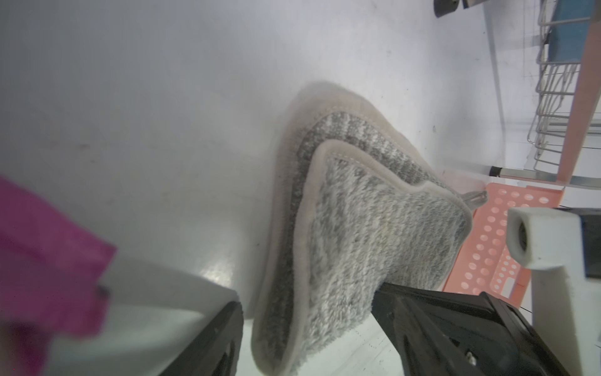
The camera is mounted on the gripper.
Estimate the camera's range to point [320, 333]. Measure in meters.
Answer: 0.124m
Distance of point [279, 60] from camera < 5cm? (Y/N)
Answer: N
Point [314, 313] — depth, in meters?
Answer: 0.115m
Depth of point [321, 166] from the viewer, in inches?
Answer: 3.7in
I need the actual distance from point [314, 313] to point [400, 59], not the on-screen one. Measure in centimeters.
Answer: 14.3cm
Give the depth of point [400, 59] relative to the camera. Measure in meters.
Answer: 0.121m
